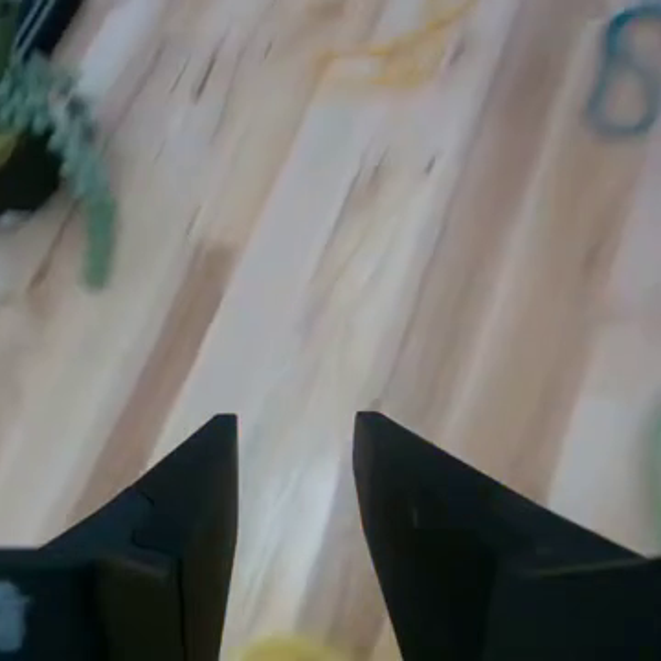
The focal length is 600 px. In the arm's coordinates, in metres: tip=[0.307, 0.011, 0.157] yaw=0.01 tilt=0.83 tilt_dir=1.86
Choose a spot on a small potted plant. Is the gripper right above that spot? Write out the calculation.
Small potted plant: at (4, 134)
Spot straight below the gripper: (385, 540)
Error right in the picture ≈ -0.185 m
Error up in the picture ≈ 0.219 m
Picture right, in the arm's axes = (cos(yaw), sin(yaw)) = (cos(0.01), sin(0.01)) = (1.000, 0.010)
Picture up, in the arm's axes = (-sin(yaw), cos(yaw)) = (-0.010, 1.000)
Move = error right × picture right + error up × picture up = -0.185 × (1.000, 0.010) + 0.219 × (-0.010, 1.000) = (-0.187, 0.217) m
New position = tip + move = (0.307, 0.011) + (-0.187, 0.217) = (0.120, 0.228) m
Distance to move = √((-0.187)² + 0.217²) = 0.286 m
Lined up (within 0.02 m)? 0.286 ≥ 0.02, so no
